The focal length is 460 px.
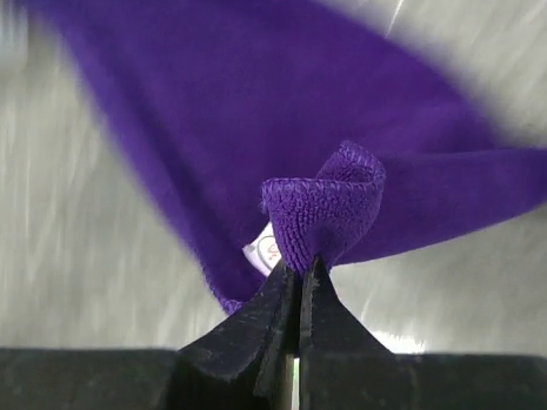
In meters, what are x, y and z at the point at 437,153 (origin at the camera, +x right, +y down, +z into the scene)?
(0.111, -0.035, 0.306)

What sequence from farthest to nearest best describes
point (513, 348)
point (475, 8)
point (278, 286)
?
point (475, 8) > point (513, 348) > point (278, 286)

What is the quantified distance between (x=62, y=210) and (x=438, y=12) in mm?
420

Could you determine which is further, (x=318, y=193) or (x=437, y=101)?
(x=437, y=101)

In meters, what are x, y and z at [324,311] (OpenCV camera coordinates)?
(0.011, 0.022, 0.096)

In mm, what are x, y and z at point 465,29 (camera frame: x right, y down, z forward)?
(133, -122, 309)

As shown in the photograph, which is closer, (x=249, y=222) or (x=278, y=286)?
(x=278, y=286)

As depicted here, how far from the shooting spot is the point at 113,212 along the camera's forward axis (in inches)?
18.72

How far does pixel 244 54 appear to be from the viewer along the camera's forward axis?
1.317ft

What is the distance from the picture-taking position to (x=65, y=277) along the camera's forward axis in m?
0.506

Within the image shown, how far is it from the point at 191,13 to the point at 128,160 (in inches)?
5.90

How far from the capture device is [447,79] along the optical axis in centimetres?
31.2

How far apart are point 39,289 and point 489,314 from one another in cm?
46.3

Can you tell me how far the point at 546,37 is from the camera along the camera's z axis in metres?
0.281

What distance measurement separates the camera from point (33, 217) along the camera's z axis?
0.544 metres

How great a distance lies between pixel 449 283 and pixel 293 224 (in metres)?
0.201

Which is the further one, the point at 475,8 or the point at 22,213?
the point at 22,213

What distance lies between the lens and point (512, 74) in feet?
0.952

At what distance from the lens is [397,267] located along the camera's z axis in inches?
12.55

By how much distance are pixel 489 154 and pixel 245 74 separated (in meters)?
0.217

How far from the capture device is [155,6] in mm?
453

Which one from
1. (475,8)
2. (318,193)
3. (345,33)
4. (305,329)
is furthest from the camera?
(345,33)

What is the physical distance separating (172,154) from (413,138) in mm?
210
